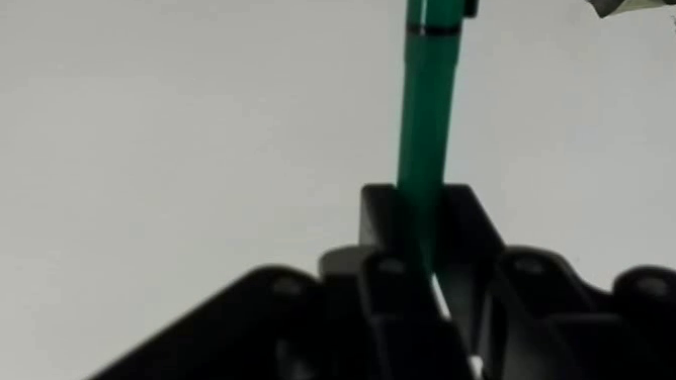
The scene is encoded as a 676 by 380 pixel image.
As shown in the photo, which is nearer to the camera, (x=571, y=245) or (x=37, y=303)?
(x=37, y=303)

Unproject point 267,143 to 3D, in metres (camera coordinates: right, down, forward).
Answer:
(-0.047, -0.031, 0.486)

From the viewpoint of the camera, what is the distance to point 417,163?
0.158 m

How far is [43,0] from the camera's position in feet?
1.350

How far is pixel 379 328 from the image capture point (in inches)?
4.08

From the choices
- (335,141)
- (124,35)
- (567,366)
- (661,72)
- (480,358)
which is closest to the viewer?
(567,366)

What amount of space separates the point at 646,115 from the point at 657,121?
0.013m

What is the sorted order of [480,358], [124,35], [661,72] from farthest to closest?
1. [661,72]
2. [124,35]
3. [480,358]

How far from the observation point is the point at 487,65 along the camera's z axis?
54.1 centimetres

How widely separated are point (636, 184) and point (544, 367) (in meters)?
0.563

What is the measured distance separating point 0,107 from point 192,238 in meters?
0.143

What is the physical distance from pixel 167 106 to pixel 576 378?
0.389m

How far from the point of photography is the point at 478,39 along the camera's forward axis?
533 millimetres

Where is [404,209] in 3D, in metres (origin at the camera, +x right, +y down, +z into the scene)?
(0.013, 0.004, 0.156)

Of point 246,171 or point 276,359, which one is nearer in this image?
point 276,359

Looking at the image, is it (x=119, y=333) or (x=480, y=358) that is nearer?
(x=480, y=358)

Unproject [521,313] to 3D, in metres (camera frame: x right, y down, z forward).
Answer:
(0.028, 0.019, 0.117)

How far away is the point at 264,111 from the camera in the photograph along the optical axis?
0.480 metres

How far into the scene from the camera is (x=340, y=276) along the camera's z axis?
0.133 meters

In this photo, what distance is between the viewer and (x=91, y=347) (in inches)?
18.33

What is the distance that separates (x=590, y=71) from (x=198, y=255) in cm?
32.8

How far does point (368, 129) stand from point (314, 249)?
0.091 m

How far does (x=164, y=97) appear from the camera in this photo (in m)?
0.451
